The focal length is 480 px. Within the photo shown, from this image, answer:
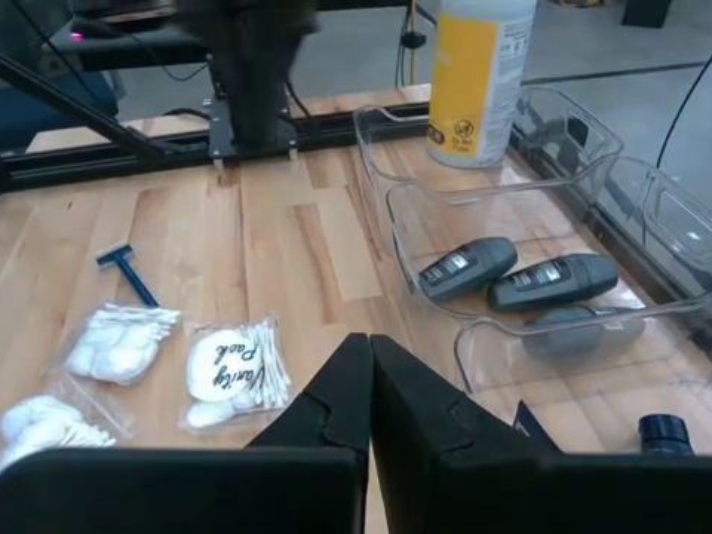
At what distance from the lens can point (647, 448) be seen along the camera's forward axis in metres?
0.341

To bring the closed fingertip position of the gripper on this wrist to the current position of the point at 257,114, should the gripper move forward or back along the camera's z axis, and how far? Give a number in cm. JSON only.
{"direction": "forward", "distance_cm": 15.7}

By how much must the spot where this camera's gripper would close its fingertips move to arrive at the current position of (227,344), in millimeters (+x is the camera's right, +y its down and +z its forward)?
(-114, 47, 293)

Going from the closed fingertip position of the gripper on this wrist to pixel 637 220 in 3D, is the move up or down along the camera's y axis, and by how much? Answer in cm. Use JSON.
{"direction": "up", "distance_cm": 6.6}

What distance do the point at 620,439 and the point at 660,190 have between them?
0.747ft

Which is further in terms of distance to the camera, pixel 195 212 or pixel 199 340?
pixel 195 212

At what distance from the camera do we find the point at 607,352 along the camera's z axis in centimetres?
42.8

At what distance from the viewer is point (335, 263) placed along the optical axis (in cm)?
52.0

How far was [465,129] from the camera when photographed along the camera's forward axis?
62.3cm

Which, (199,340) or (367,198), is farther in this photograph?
(367,198)

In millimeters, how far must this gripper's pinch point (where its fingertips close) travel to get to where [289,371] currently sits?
322

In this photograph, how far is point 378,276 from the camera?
0.506 meters

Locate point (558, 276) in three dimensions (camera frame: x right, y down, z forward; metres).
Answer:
(0.182, 0.009, 0.442)

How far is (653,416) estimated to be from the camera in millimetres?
353

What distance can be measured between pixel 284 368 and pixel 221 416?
65 mm

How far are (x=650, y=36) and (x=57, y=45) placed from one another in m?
3.958

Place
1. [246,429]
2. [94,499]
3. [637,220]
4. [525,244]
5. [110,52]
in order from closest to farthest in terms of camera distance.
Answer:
[94,499] → [246,429] → [637,220] → [525,244] → [110,52]

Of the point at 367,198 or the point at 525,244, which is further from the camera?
the point at 367,198

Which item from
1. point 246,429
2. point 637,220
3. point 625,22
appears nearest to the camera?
point 246,429

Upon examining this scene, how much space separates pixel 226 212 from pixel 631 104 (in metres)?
2.861

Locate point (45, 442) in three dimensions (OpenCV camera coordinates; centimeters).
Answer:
(-23.1, 13.1, 34.0)

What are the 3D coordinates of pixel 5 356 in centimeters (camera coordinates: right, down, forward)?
(-33.0, 8.5, 42.9)

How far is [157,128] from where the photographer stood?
2.511ft

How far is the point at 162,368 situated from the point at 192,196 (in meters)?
0.277

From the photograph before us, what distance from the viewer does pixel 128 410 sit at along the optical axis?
0.386 m

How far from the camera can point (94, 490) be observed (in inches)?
1.29

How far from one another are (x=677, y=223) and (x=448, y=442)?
1.530 feet
